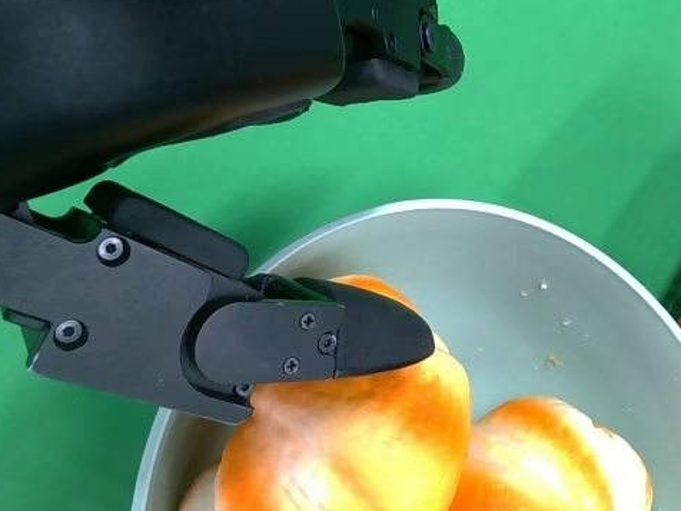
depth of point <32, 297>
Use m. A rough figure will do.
0.09
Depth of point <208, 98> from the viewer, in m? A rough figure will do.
0.08
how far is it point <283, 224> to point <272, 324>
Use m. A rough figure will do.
0.17
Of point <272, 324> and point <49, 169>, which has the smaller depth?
point <49, 169>
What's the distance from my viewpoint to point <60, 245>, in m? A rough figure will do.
0.09
